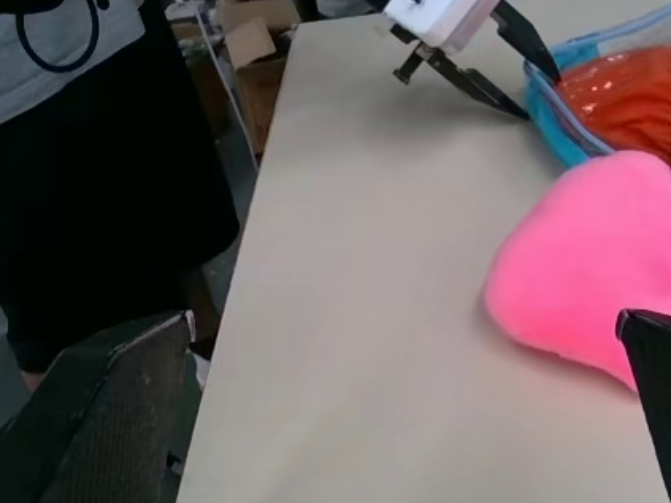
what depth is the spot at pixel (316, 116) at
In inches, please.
18.6 in.
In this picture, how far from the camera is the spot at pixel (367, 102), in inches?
18.6 in.
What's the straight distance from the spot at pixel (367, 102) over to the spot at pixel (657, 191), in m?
0.272 m.
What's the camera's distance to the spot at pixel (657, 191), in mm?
234 mm.
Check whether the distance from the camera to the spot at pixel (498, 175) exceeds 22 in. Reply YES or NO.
NO.
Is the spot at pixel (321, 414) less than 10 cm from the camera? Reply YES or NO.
NO.
